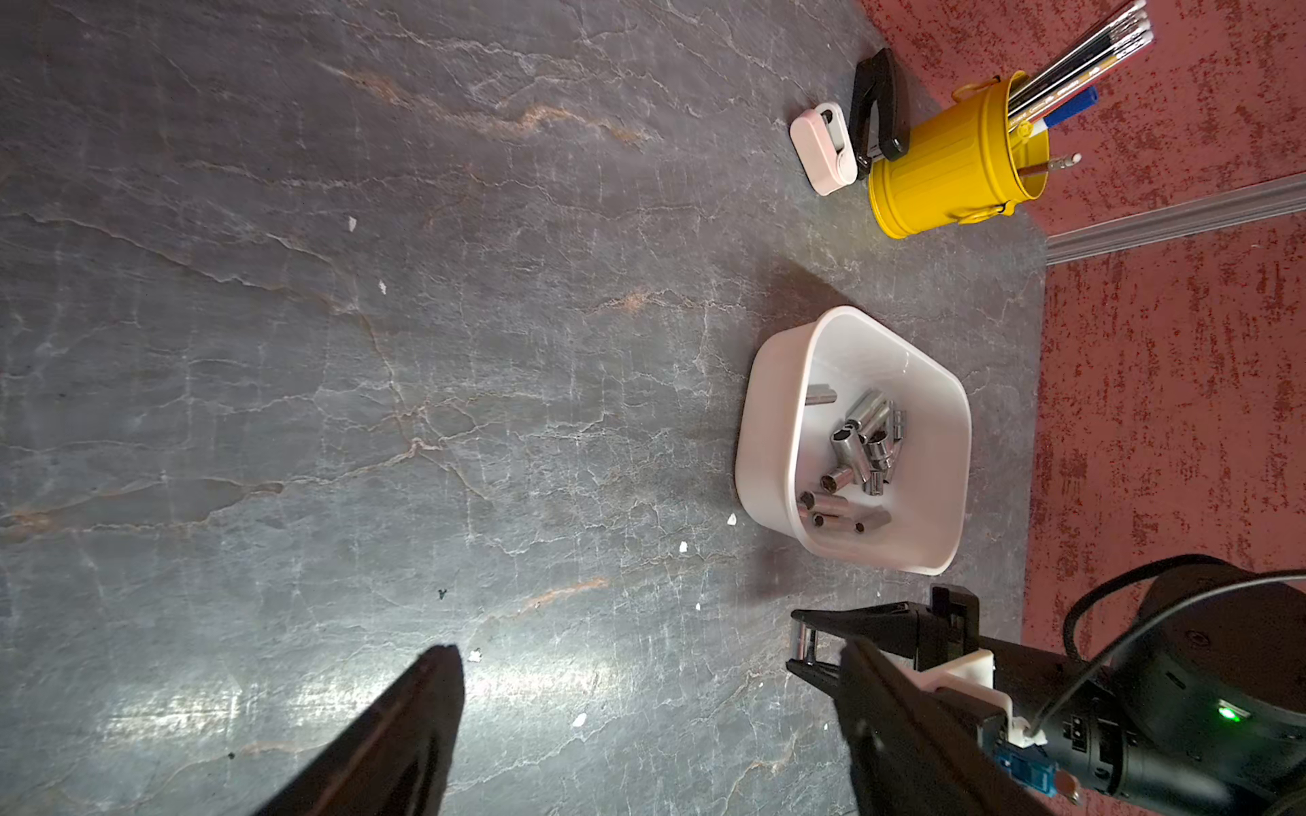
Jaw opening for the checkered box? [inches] I don't see any checkered box in this image.
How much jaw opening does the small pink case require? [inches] Looks like 1.7 inches.
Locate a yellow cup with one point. <947, 177>
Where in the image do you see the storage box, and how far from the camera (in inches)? <749, 453>, 12.9 inches
